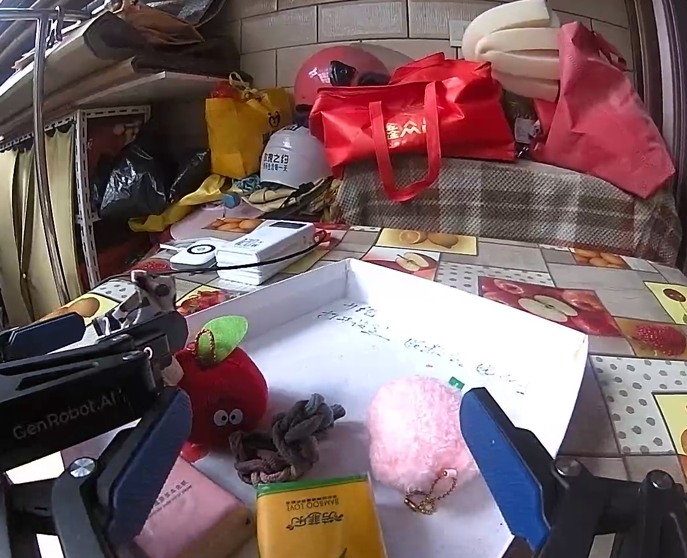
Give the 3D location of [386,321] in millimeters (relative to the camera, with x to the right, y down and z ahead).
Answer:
(41, 39, 341)

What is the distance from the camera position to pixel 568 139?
1.892 ft

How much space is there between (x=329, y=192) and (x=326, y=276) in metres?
0.521

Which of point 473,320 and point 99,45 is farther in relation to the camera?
point 99,45

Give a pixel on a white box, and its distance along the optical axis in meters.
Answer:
[455, 296], 0.304 meters

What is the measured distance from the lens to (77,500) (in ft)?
0.171

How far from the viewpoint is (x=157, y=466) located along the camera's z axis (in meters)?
0.079

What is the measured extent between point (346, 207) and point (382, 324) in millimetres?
484

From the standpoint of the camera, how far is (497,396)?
239 mm

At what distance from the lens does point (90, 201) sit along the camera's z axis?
891mm

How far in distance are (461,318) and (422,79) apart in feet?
1.847

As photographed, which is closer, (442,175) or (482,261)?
(482,261)

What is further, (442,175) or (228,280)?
(442,175)

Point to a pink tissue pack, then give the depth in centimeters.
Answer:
[192, 530], 11.7 centimeters

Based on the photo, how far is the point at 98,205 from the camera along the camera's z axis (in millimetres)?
909

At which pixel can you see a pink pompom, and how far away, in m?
(416, 437), 0.161 m

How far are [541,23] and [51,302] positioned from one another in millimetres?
1710

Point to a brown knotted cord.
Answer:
(288, 443)

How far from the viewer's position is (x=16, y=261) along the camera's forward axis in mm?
1081

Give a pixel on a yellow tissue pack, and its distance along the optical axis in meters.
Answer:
[324,548], 0.115 meters

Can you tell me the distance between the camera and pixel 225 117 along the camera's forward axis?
838mm

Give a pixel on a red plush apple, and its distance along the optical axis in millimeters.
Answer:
(222, 398), 186 millimeters

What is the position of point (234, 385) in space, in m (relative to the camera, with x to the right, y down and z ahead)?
(-0.060, 0.059, 0.193)
